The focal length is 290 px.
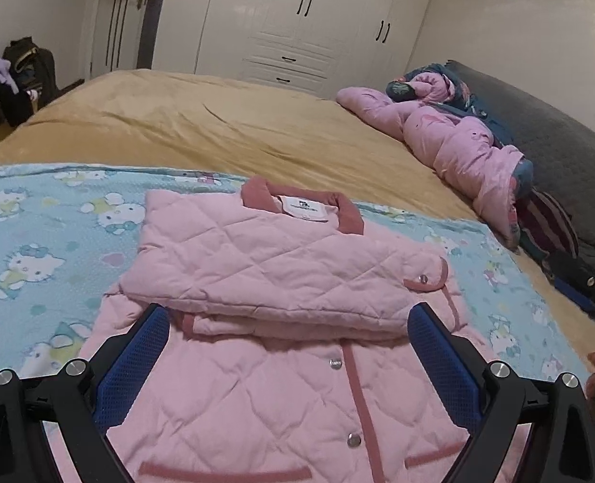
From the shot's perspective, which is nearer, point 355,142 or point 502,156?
point 502,156

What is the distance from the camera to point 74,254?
0.327 meters

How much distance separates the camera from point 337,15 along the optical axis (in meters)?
2.028

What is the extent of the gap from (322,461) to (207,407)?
0.384 ft

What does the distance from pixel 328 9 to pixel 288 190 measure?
240.3 cm

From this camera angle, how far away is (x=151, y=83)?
1.071 m

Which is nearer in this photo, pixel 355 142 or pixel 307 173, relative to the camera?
pixel 307 173

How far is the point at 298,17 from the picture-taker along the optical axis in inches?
78.28

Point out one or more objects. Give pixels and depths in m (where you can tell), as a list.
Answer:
- pink quilted jacket [268,286]: 0.315 m
- tan sheet [216,123]: 0.843 m
- grey headboard [574,138]
- light blue cartoon-cat blanket [1,267]
- crumpled pink duvet [454,138]: 0.978 m

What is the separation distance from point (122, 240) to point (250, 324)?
24.1 centimetres

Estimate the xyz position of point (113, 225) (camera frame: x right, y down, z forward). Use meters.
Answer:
(-0.289, -0.023, 0.396)

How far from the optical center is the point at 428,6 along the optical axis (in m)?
2.021

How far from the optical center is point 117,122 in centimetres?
67.4

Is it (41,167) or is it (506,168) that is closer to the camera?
(41,167)

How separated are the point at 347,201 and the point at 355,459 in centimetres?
46.9

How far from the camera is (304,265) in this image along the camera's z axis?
352 mm

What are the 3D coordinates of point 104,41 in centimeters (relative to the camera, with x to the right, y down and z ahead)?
(-194.2, -200.7, 196.1)

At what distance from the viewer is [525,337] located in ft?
1.514
